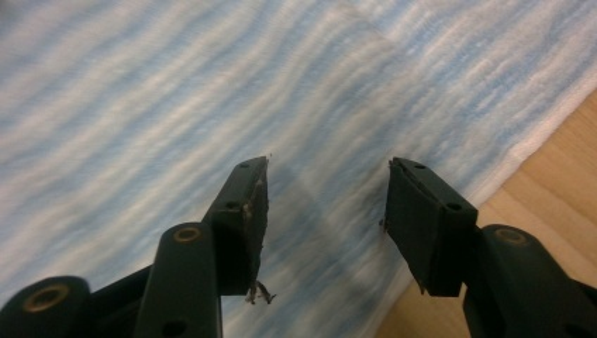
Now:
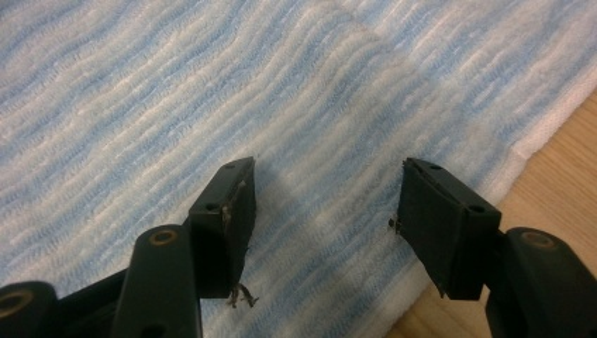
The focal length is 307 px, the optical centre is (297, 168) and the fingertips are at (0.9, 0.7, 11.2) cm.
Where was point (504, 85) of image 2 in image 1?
[505, 92]
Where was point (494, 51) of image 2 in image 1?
[499, 60]
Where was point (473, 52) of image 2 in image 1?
[480, 61]
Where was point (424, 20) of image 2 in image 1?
[436, 28]
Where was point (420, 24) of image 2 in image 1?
[431, 32]
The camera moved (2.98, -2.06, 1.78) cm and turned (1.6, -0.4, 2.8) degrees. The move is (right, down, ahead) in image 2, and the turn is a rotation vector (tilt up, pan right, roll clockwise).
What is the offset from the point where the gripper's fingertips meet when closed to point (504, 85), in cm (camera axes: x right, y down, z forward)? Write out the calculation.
Match in image 1: (505, 92)
Lens distortion: small
Without the rotation = (505, 92) rotated by (-1.6, 0.4, -2.8) degrees = (503, 91)
Disparity in y = 91 - 85 = 6 px, too small to triangulate
Depth ~ 12.3 cm
Right of the camera = (x - centre x) * depth / focal length = (504 - 297) * 12.3 / 307 = 8.3 cm
Down from the camera = (y - centre y) * depth / focal length = (85 - 168) * 12.3 / 307 = -3.3 cm
Offset = (right, down, depth) - fingertips = (8.3, -3.3, 12.3) - (0.9, 0.7, 11.2) = (7.4, -4.0, 1.1) cm
Is that point where the fingertips would close? no
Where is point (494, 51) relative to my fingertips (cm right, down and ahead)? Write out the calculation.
Match in image 1: (499, 60)
Lens distortion: small
Without the rotation = (499, 60) rotated by (-1.6, 0.4, -2.8) degrees = (495, 59)
Disparity in y = 59 - 51 = 8 px, too small to triangulate
Depth ~ 12.7 cm
Right of the camera = (x - centre x) * depth / focal length = (494 - 297) * 12.7 / 307 = 8.1 cm
Down from the camera = (y - centre y) * depth / focal length = (51 - 168) * 12.7 / 307 = -4.8 cm
Offset = (right, down, depth) - fingertips = (8.1, -4.8, 12.7) - (0.9, 0.7, 11.2) = (7.2, -5.5, 1.5) cm
Is that point where the fingertips would close? no
